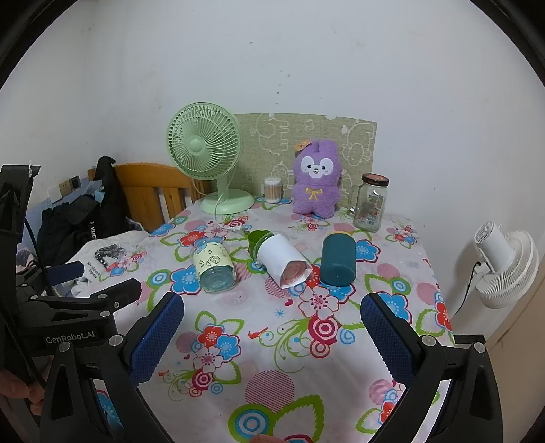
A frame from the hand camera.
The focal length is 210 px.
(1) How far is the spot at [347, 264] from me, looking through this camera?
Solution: 33.7cm
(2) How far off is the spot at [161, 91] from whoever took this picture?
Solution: 66.5cm
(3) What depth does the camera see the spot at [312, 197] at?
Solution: 57.5cm
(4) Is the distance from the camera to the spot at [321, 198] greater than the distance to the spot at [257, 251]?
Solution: yes
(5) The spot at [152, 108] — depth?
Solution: 70.9cm
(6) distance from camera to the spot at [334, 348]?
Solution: 24.6cm
